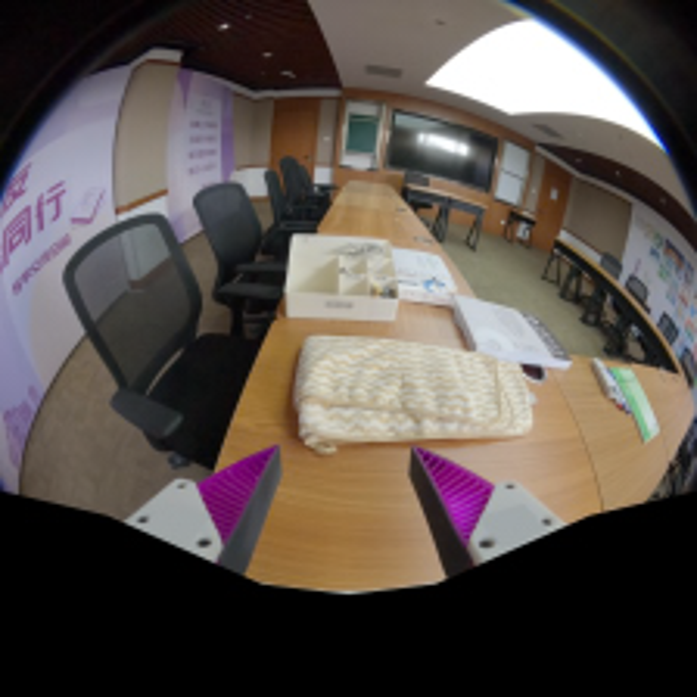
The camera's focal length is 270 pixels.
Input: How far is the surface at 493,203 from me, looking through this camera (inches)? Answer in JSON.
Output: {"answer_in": 184.2}
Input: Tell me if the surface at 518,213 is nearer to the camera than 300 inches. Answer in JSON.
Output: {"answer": true}
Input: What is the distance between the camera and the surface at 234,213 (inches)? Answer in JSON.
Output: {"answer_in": 44.7}
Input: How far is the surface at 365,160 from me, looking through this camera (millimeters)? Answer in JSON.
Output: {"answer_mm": 4378}
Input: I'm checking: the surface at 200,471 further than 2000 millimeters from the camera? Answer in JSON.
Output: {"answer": false}
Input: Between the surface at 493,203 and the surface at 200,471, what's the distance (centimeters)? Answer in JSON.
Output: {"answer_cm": 642.4}
